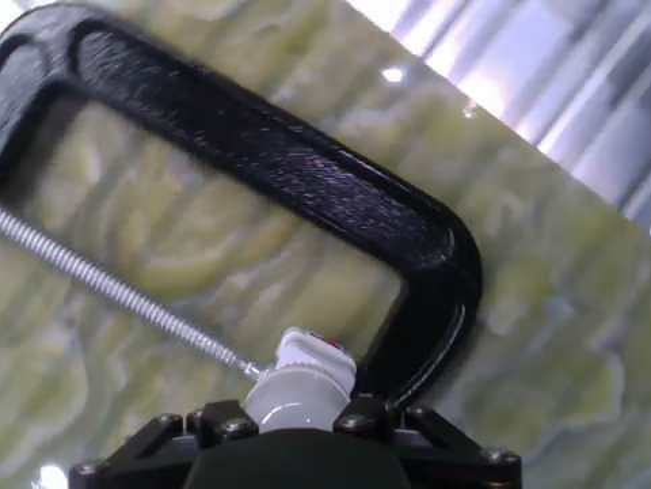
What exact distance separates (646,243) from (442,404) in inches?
5.60

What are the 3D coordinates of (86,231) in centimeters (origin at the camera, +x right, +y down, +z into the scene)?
(-13.3, -0.7, 33.7)

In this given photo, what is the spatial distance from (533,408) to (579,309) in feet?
0.198

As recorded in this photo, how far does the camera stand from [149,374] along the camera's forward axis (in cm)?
33.9

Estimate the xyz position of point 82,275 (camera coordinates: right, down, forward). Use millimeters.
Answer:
(-133, 17, 331)

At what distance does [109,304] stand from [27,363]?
0.056m

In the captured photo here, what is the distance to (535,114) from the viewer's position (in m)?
0.343

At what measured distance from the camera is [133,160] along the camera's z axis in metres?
0.335

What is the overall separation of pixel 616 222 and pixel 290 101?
0.627ft

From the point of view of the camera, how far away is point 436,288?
32.9 centimetres

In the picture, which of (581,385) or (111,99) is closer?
(111,99)

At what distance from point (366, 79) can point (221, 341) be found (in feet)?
0.545

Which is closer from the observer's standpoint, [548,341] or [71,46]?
[71,46]

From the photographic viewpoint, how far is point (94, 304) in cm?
33.7

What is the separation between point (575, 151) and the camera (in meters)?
0.343

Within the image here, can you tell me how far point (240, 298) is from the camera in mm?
340

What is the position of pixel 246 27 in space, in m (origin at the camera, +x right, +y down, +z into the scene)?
(-0.044, -0.119, 0.336)

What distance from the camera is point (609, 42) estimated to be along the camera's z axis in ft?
1.127

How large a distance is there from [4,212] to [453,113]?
25.0 cm

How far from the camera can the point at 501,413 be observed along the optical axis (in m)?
0.344
